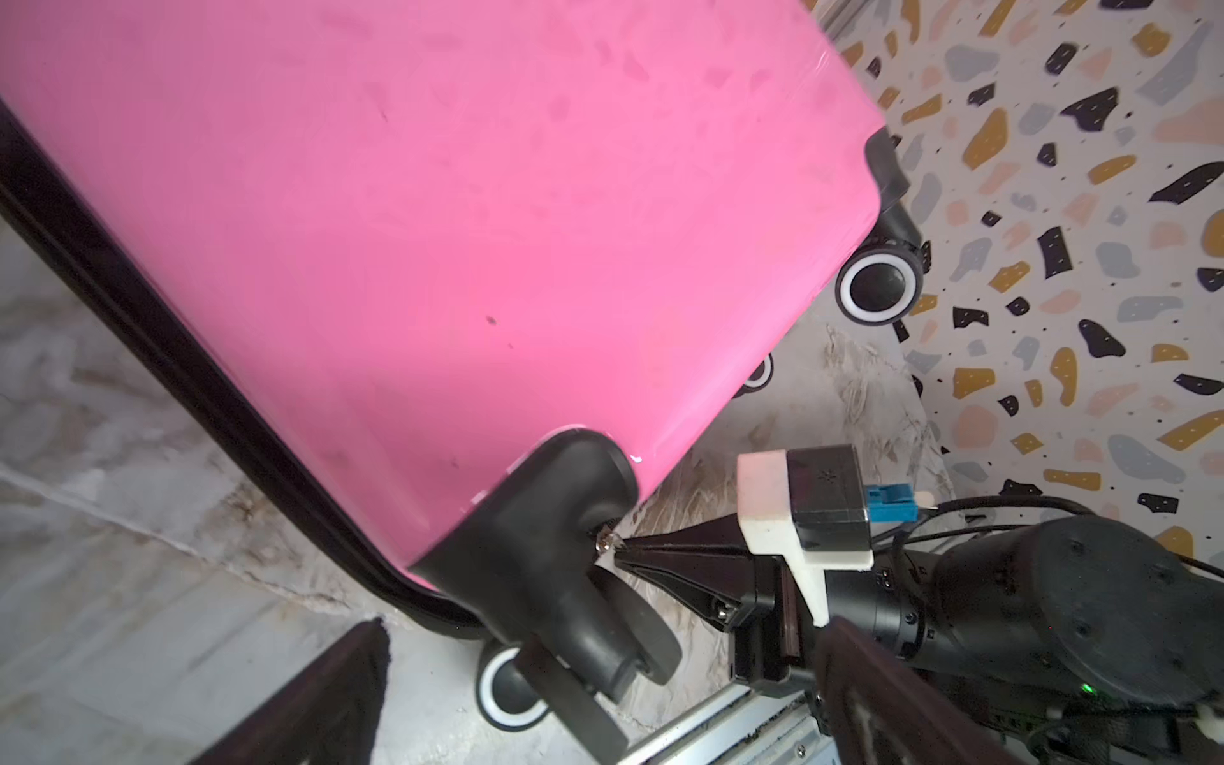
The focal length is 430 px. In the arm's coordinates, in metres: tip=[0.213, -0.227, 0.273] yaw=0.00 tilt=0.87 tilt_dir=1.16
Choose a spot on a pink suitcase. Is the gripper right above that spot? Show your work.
Pink suitcase: pixel (452, 240)
Going straight down, the gripper lands at: (457, 569)
Offset right in the picture ≈ -0.040 m
Offset up in the picture ≈ 0.095 m
Picture right, in the arm's axes = (cos(yaw), sin(yaw)) = (cos(0.00), sin(0.00)) = (1.000, 0.000)
Picture up, in the arm's axes = (-sin(yaw), cos(yaw)) = (0.000, 1.000)
Move = offset right × picture right + offset up × picture up = -0.040 × (1.000, 0.000) + 0.095 × (0.000, 1.000) = (-0.040, 0.095) m
Target = tip + move = (0.213, -0.227) + (-0.040, 0.095) = (0.173, -0.132) m
Length of the move = √((-0.040)² + 0.095²) = 0.103 m
Lined up (within 0.02 m)? 0.103 ≥ 0.02, so no
